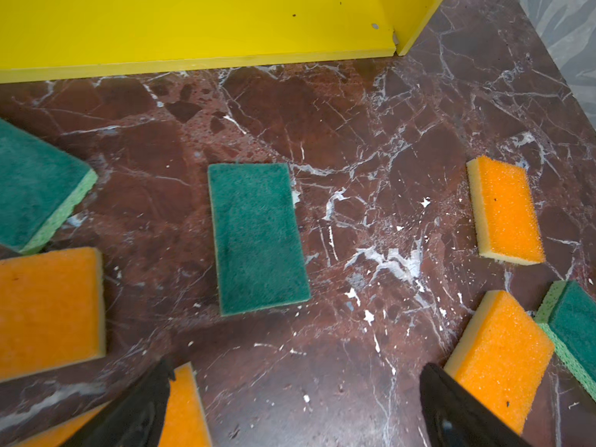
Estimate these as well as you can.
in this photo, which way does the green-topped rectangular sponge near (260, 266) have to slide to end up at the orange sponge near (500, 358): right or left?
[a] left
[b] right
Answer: b
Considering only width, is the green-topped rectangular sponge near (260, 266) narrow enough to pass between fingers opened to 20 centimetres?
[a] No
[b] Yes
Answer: b
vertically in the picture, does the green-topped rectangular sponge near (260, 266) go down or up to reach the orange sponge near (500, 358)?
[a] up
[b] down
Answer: b
